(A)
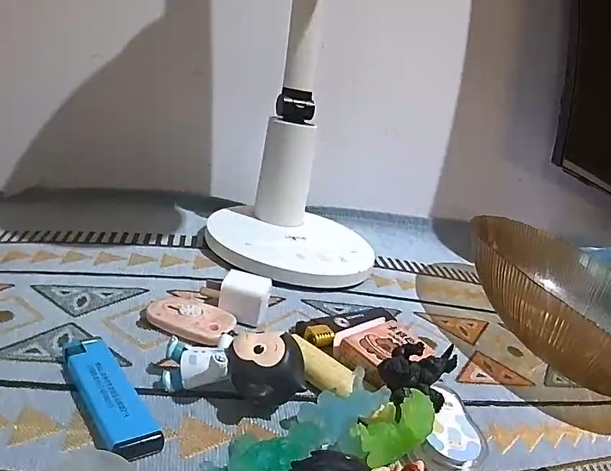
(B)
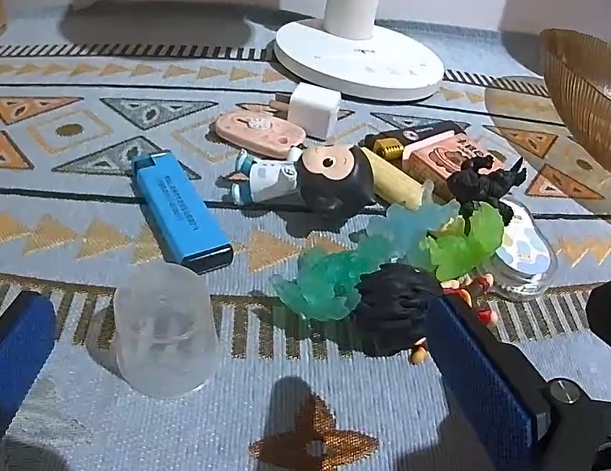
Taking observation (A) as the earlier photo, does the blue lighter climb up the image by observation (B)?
yes
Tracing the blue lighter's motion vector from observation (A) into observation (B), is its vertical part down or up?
up
